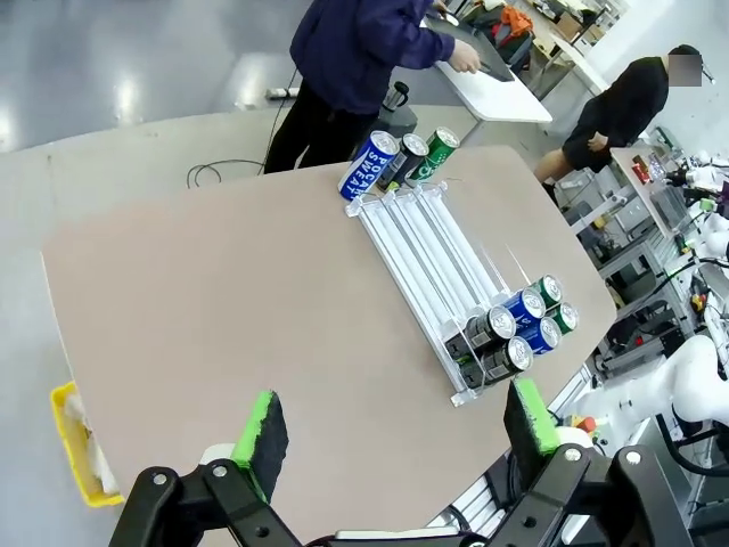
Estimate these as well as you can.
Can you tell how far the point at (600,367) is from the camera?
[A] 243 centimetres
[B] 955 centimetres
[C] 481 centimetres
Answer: A
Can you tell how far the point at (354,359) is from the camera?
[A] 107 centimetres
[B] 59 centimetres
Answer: B
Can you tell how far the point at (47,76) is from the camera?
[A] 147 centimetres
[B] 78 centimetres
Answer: A
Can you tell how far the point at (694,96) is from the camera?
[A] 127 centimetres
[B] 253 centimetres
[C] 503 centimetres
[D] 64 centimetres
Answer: B
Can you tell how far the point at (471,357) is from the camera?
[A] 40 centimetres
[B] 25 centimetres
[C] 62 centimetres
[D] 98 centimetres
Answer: C
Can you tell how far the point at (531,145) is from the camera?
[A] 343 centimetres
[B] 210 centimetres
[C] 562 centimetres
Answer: A
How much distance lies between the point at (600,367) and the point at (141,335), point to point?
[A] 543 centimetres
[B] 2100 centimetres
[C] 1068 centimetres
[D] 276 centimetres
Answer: D
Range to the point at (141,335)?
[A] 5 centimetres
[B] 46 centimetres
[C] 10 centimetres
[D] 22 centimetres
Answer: B
